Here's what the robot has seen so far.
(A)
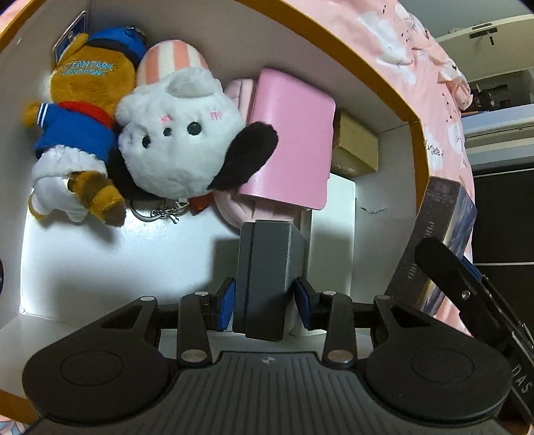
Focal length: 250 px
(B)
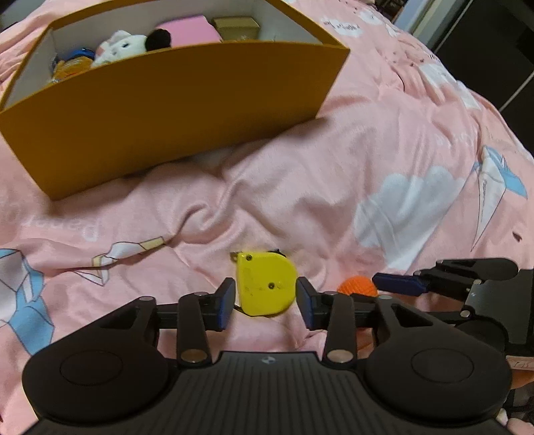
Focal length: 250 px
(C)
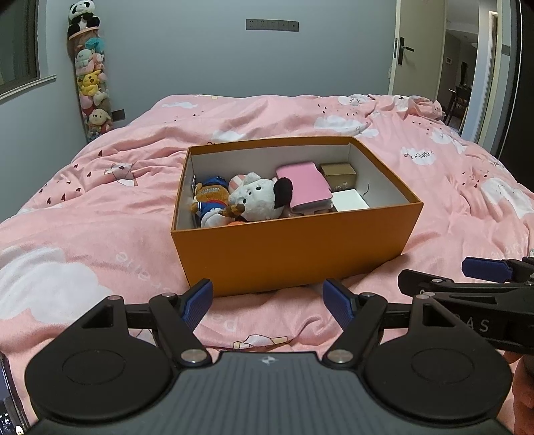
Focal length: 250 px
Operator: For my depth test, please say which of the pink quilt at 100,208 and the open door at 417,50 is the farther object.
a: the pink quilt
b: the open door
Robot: b
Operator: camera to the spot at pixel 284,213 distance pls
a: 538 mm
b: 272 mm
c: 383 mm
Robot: c
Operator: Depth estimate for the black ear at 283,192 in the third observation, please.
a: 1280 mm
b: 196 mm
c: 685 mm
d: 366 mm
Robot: d
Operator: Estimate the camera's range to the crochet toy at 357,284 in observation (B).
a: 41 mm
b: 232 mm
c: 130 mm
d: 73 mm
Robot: b
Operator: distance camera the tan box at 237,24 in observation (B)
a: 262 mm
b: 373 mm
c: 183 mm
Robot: a
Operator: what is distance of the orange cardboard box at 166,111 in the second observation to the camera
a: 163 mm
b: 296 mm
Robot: a
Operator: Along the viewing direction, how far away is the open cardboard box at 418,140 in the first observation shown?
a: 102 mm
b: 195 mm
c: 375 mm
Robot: b
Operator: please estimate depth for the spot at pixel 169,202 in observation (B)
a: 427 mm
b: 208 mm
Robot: b
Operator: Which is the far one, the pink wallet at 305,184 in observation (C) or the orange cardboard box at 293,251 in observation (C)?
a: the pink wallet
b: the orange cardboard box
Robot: a
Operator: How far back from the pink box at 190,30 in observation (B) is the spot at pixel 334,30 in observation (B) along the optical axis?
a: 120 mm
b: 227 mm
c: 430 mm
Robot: b
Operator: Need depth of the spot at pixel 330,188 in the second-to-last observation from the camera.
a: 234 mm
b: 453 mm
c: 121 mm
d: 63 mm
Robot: a
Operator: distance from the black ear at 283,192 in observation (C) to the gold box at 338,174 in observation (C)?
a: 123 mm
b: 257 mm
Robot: a
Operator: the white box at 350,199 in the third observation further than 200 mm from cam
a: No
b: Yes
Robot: b
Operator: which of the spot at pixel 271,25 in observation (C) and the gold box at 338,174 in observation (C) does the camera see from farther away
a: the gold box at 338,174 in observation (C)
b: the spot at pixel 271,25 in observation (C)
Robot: b
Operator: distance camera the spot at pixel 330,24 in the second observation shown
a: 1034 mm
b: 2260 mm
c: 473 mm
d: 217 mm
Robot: c
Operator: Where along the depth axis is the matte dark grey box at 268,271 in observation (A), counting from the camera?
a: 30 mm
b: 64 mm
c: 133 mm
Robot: c
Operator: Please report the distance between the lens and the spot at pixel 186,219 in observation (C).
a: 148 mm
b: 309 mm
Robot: b
